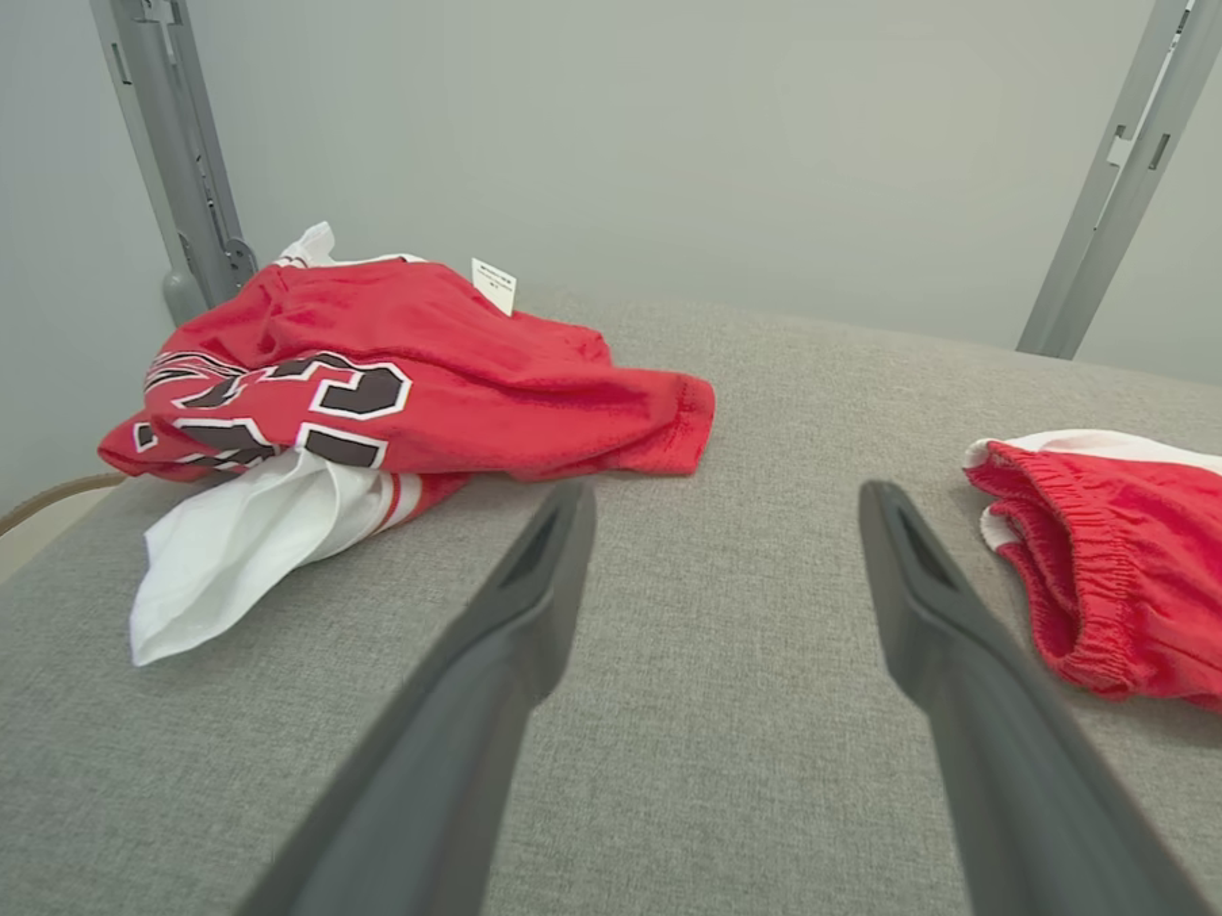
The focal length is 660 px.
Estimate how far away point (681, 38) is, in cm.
64.9
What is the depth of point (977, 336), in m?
0.796
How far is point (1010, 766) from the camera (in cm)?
6.2
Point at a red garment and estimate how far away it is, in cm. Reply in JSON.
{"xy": [360, 363], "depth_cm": 26.8}
